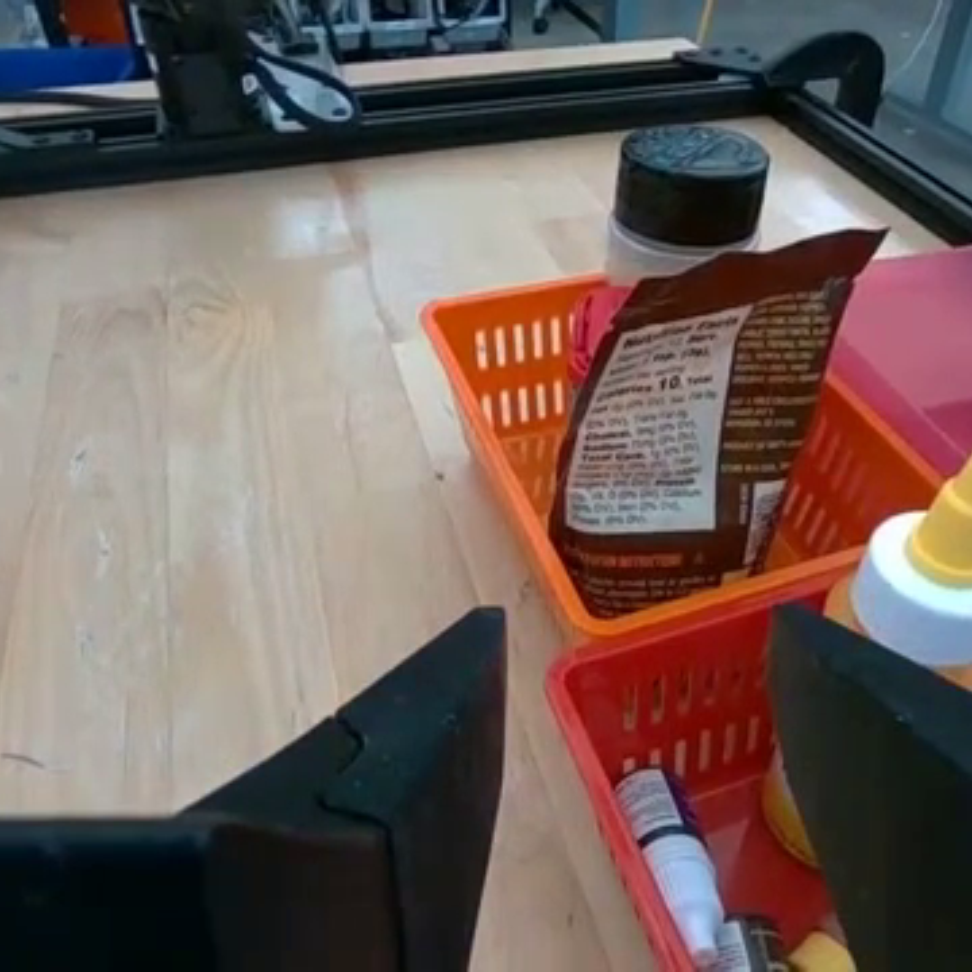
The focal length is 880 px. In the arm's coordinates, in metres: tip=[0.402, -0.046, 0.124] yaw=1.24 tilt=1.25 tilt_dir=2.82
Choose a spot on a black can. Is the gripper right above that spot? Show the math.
Black can: at (687, 190)
Where the gripper would land: (614, 908)
Offset right in the picture ≈ 0.028 m
Offset up in the picture ≈ 0.170 m
Picture right, in the arm's axes = (cos(yaw), sin(yaw)) = (cos(1.24), sin(1.24)) = (0.325, 0.946)
Picture up, in the arm's axes = (-sin(yaw), cos(yaw)) = (-0.946, 0.325)
Move = offset right * picture right + offset up * picture up = 0.028 * (0.325, 0.946) + 0.170 * (-0.946, 0.325) = (-0.152, 0.082) m
Goal = tip + move = (0.402, -0.046) + (-0.152, 0.082) = (0.250, 0.036) m
Distance to move = sqrt((-0.152)^2 + 0.082^2) = 0.173 m
Lined up (within 0.02 m)? 0.173 >= 0.02, so no
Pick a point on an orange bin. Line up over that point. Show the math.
Orange bin: at (506, 382)
Where the gripper would land: (614, 908)
Offset right in the picture ≈ -0.028 m
Offset up in the picture ≈ 0.199 m
Picture right, in the arm's axes = (cos(yaw), sin(yaw)) = (cos(1.24), sin(1.24)) = (0.325, 0.946)
Picture up, in the arm's axes = (-sin(yaw), cos(yaw)) = (-0.946, 0.325)
Move = offset right * picture right + offset up * picture up = -0.028 * (0.325, 0.946) + 0.199 * (-0.946, 0.325) = (-0.197, 0.038) m
Goal = tip + move = (0.402, -0.046) + (-0.197, 0.038) = (0.205, -0.008) m
Distance to move = sqrt((-0.197)^2 + 0.038^2) = 0.201 m
Lined up before the move (within 0.02 m)? 0.201 >= 0.02, so no
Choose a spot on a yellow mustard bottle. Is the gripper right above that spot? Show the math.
Yellow mustard bottle: at (930, 579)
Where the gripper would land: (614, 908)
Offset right in the picture ≈ 0.056 m
Offset up in the picture ≈ 0.036 m
Picture right, in the arm's axes = (cos(yaw), sin(yaw)) = (cos(1.24), sin(1.24)) = (0.325, 0.946)
Picture up, in the arm's axes = (-sin(yaw), cos(yaw)) = (-0.946, 0.325)
Move = offset right * picture right + offset up * picture up = 0.056 * (0.325, 0.946) + 0.036 * (-0.946, 0.325) = (-0.016, 0.065) m
Goal = tip + move = (0.402, -0.046) + (-0.016, 0.065) = (0.386, 0.019) m
Distance to move = sqrt((-0.016)^2 + 0.065^2) = 0.067 m
Lined up (within 0.02 m)? 0.067 >= 0.02, so no
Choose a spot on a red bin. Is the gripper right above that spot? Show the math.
Red bin: at (722, 714)
Where the gripper would land: (614, 908)
Offset right in the picture ≈ 0.031 m
Offset up in the picture ≈ 0.059 m
Picture right, in the arm's axes = (cos(yaw), sin(yaw)) = (cos(1.24), sin(1.24)) = (0.325, 0.946)
Picture up, in the arm's axes = (-sin(yaw), cos(yaw)) = (-0.946, 0.325)
Move = offset right * picture right + offset up * picture up = 0.031 * (0.325, 0.946) + 0.059 * (-0.946, 0.325) = (-0.046, 0.049) m
Goal = tip + move = (0.402, -0.046) + (-0.046, 0.049) = (0.356, 0.003) m
Distance to move = sqrt((-0.046)^2 + 0.049^2) = 0.067 m
Lined up (within 0.02 m)? 0.067 >= 0.02, so no
